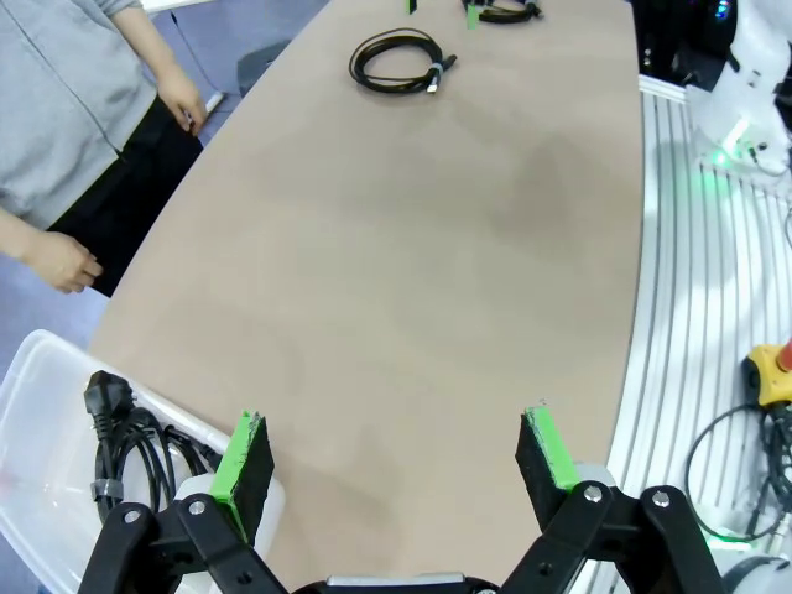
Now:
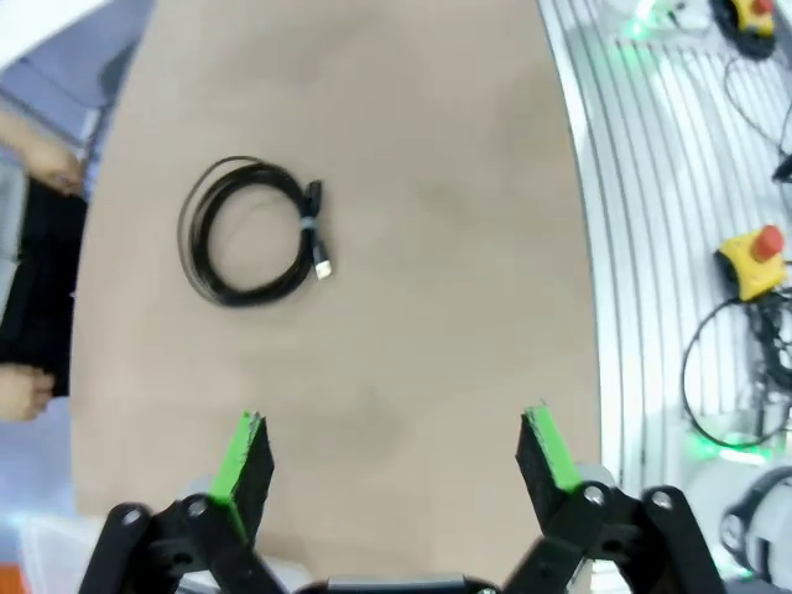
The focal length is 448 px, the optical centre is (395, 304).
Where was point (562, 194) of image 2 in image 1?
[623, 246]
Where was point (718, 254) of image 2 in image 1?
[745, 361]
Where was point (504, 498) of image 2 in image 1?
[502, 485]
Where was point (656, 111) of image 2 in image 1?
[719, 230]
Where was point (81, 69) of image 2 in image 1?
[219, 55]
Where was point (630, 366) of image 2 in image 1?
[642, 437]
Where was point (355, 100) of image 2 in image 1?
[475, 129]
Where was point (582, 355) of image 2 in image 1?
[608, 378]
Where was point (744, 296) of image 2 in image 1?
[762, 400]
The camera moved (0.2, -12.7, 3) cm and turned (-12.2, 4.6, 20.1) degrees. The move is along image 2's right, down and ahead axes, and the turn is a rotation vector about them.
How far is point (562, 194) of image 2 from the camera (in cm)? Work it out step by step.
Match in image 1: (623, 246)
Lens distortion: too large to triangulate
Depth by eye ≈ 40.1 cm
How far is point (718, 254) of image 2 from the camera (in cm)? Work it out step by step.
Match in image 1: (745, 361)
Lens distortion: too large to triangulate
Depth by eye ≈ 49.1 cm
